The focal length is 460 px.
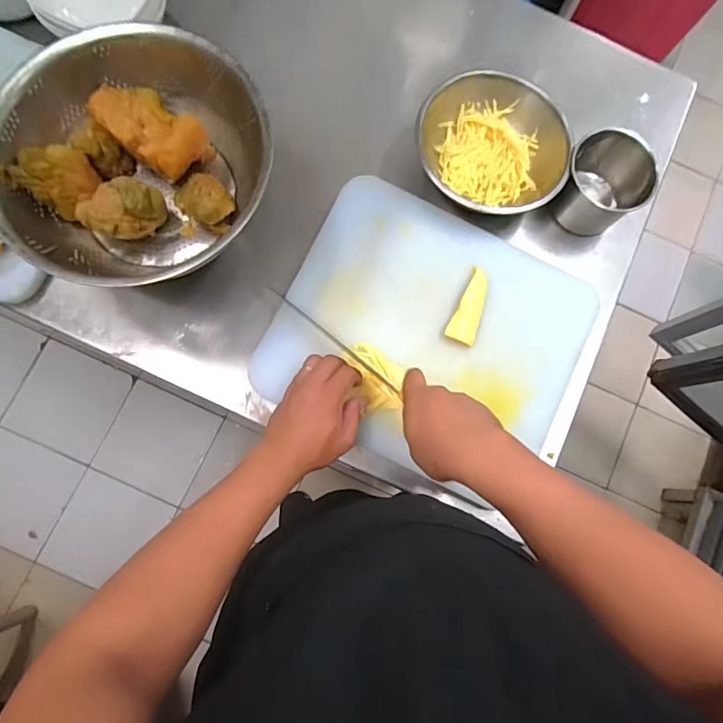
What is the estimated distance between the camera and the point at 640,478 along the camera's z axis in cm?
147.9

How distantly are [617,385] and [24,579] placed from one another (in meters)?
1.894

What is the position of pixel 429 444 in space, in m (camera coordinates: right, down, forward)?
(0.064, 0.079, 0.429)

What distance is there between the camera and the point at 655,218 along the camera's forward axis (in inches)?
69.49

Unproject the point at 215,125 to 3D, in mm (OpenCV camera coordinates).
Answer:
(-183, -294, 610)

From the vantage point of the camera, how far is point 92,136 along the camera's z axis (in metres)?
0.567

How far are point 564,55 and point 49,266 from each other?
84.7 centimetres

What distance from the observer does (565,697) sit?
211 millimetres

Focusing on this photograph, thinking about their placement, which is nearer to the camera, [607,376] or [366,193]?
[366,193]

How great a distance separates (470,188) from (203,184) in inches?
14.30

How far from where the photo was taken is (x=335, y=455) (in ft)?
1.740

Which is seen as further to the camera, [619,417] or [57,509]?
[619,417]

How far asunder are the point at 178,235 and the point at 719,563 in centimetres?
149.1

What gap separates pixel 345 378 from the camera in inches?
21.17

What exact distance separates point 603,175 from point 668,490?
124.7cm

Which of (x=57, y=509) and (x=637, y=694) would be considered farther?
(x=57, y=509)

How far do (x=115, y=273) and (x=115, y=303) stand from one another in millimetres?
110

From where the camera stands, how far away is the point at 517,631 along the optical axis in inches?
9.87

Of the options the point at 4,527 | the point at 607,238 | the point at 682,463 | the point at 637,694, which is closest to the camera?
the point at 637,694

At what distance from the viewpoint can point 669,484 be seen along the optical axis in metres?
1.466

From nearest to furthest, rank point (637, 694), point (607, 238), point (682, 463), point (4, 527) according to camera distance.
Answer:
point (637, 694), point (607, 238), point (4, 527), point (682, 463)

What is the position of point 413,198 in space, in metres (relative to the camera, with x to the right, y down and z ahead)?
(0.073, -0.225, 0.667)

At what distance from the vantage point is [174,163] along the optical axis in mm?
535
